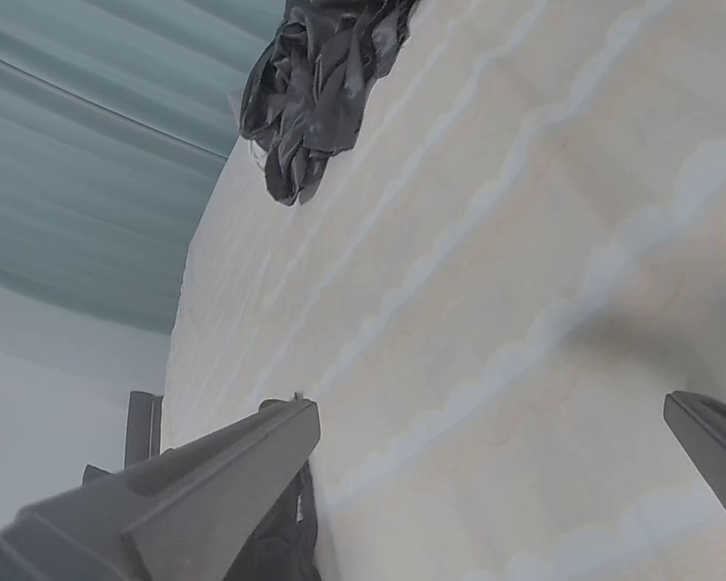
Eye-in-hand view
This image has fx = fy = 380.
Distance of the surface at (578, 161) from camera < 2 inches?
No.

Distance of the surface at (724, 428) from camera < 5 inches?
Yes.

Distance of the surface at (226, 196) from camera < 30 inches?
No.

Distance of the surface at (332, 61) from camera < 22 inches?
Yes.

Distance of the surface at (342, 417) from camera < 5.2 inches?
No.

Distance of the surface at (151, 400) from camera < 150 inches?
Yes.

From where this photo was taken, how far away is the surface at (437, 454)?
Maybe 7.0 inches.

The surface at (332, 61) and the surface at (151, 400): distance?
Around 110.3 inches, point to point.

